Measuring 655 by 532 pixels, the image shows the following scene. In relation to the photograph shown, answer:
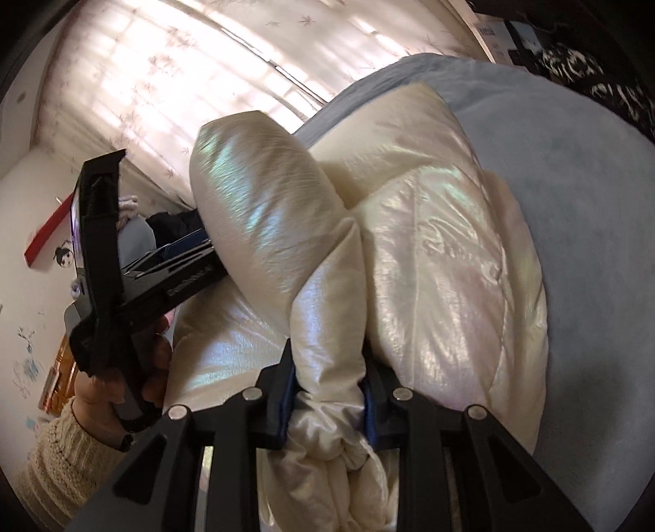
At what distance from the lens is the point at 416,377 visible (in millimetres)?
87

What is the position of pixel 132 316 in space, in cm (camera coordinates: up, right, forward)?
(-1.8, -10.3, 10.2)

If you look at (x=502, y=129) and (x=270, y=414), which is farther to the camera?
(x=502, y=129)

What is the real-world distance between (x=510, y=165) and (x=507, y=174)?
14 mm

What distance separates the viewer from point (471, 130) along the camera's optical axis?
9.89 inches

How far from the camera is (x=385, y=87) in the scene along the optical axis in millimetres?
564

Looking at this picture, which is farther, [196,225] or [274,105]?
[196,225]

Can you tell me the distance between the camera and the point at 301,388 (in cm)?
8.9

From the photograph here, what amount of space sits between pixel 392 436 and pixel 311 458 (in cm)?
3.0

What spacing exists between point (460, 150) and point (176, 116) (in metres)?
1.500

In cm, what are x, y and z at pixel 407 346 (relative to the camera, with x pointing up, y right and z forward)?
(-2.5, 3.1, 9.3)

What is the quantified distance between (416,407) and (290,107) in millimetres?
1324

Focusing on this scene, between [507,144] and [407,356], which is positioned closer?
[407,356]

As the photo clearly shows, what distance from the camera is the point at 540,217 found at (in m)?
0.145

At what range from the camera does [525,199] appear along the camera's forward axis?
16.1 centimetres

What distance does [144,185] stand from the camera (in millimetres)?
1241

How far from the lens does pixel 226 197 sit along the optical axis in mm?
95
